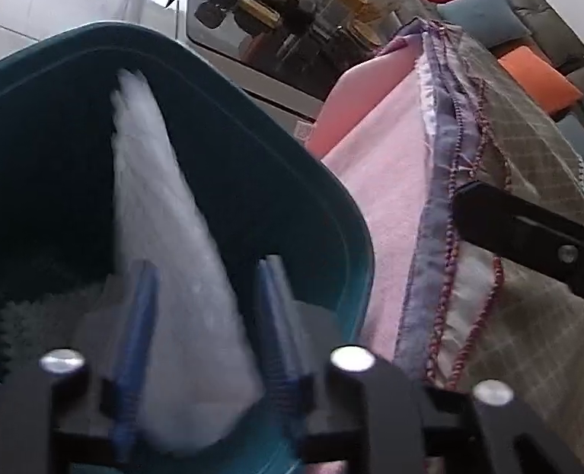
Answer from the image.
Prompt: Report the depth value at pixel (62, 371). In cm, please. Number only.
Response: 7.4

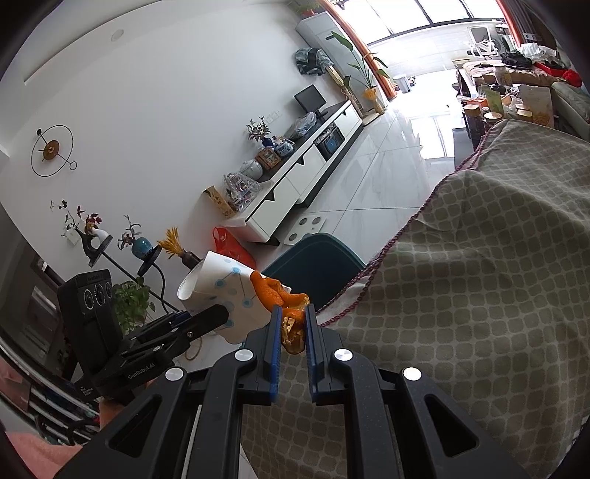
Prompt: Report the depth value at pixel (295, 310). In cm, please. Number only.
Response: 12.8

